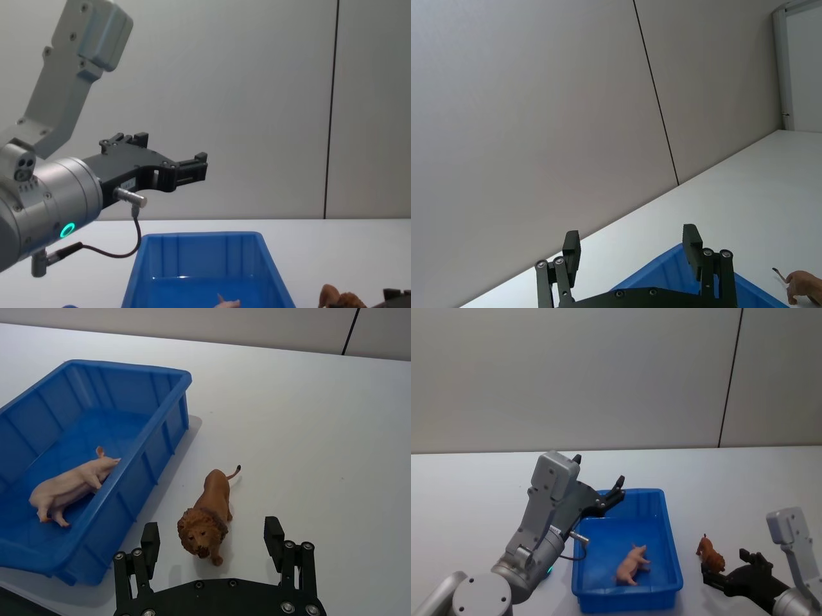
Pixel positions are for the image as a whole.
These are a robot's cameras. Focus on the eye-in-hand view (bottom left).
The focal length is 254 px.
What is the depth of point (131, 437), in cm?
32.4
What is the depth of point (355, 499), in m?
0.25
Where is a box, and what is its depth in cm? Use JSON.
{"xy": [154, 446], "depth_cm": 24.9}
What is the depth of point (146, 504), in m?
0.26
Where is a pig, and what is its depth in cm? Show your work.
Position in the image: (68, 488)
Opposite edges: (40, 520), (101, 447)
Apparent size = √((101 - 40)² + (520 - 447)²) = 95 px
Actual size ≈ 9.1 cm
Depth = focal length × actual size / apparent size = 254 × 9.1 / 95 = 24.3 cm
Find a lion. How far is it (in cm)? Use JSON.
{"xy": [208, 515], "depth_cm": 17.0}
